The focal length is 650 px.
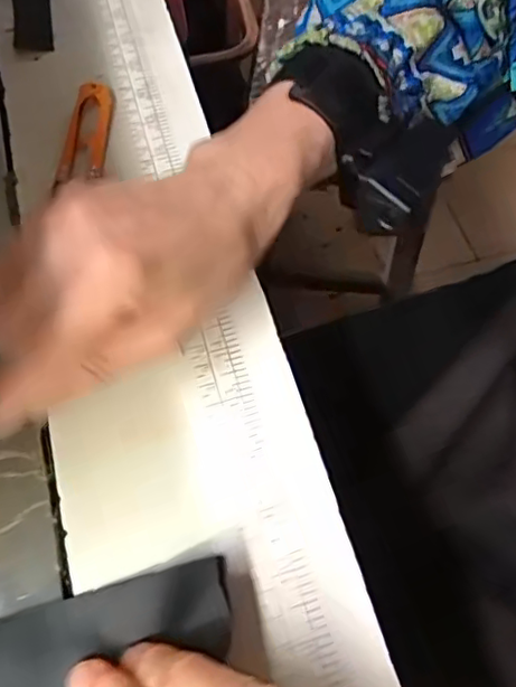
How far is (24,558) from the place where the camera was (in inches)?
10.37

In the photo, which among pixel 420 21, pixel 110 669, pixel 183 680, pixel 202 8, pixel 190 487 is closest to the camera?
pixel 183 680

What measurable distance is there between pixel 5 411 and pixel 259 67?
0.63 meters

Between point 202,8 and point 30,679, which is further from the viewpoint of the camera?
point 202,8

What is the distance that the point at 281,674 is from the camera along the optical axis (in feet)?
0.80

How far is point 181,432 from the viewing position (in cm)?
28.8

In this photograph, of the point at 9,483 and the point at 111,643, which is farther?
the point at 9,483

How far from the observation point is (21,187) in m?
0.35

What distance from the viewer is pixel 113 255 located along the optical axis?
0.755 feet

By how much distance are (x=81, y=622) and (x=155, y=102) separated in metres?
0.28

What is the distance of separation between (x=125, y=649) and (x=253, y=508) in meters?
0.07

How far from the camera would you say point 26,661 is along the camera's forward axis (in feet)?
0.81

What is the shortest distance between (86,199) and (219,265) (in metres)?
0.06

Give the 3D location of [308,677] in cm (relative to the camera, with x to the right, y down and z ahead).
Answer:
(1.8, 12.0, 24.2)

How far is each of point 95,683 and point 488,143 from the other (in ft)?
1.14

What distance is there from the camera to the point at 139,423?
289 mm

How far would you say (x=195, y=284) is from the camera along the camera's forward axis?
9.98 inches

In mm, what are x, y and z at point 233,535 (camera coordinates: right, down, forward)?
(-10, 77, 267)

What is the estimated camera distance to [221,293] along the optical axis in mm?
269

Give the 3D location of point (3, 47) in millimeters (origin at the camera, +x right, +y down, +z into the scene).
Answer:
(-155, -181, 394)

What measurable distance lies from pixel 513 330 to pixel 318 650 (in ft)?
0.94

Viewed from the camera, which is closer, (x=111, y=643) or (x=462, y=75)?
(x=111, y=643)

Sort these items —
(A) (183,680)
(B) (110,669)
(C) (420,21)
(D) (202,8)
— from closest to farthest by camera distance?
(A) (183,680), (B) (110,669), (C) (420,21), (D) (202,8)
